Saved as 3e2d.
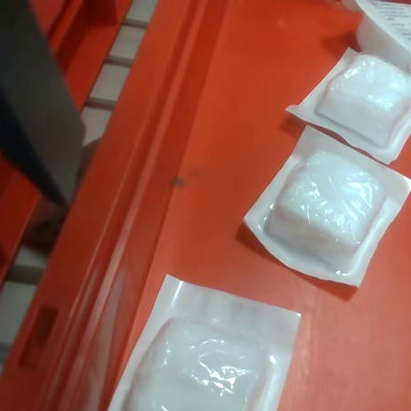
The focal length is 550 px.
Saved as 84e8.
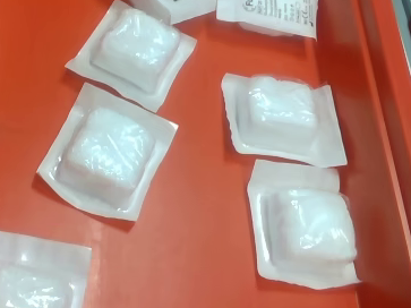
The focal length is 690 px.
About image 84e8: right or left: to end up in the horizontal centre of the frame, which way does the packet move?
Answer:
right
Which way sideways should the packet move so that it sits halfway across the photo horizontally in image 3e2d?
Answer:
left
